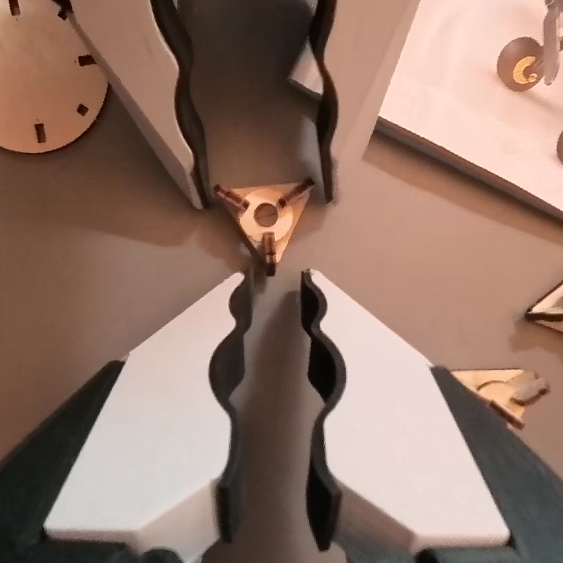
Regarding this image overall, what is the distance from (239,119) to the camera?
16.2cm

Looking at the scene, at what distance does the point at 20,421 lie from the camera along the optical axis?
0.533ft

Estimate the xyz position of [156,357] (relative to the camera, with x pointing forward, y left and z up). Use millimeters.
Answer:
(95, 26, -17)

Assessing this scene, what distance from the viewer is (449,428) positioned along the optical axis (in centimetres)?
7.8

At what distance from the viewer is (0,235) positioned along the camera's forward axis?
162 mm

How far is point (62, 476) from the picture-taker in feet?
0.23

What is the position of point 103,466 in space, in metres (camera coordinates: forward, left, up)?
(0.070, 0.028, -0.030)

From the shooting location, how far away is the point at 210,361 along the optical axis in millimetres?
93

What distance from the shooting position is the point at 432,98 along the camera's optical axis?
16.2 cm

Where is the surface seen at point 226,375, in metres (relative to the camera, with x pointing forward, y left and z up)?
(0.101, 0.012, -0.022)

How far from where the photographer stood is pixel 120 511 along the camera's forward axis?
0.208 ft

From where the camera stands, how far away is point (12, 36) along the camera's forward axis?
15.8 cm
